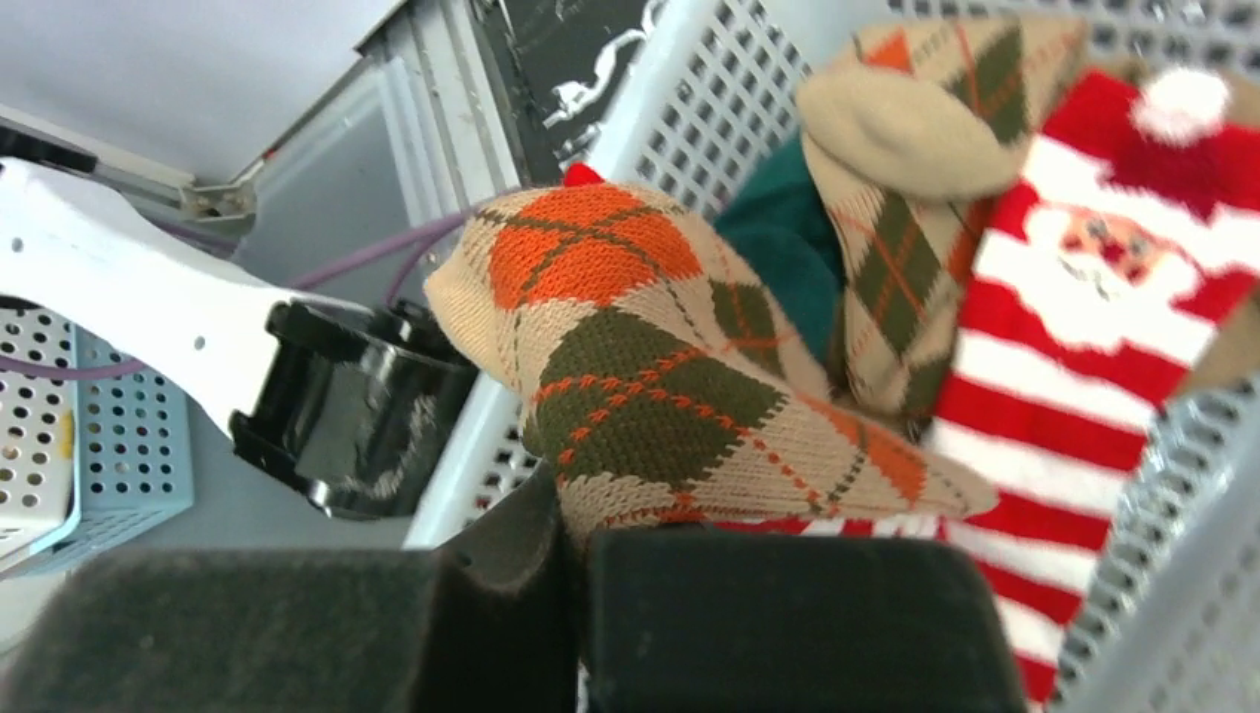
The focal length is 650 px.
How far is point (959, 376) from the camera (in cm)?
20.9
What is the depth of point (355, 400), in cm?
23.6
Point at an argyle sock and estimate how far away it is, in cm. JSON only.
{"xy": [596, 297], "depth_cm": 10.9}
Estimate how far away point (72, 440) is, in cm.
44.5
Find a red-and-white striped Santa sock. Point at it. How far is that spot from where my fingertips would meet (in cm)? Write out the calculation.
Where the fingertips would meet: pixel (597, 439), depth ≈ 14.9 cm
Red-and-white striped Santa sock: pixel (1118, 259), depth ≈ 19.8 cm
Ahead = object depth - fingertip depth = 19.8 - 14.9 = 4.9 cm
Right of the fingertips ≈ 15.9 cm
Down from the fingertips ≈ -5.0 cm
Total distance = √(ahead² + right² + down²) = √(4.9² + 15.9² + (-5.0)²) = 17.4 cm
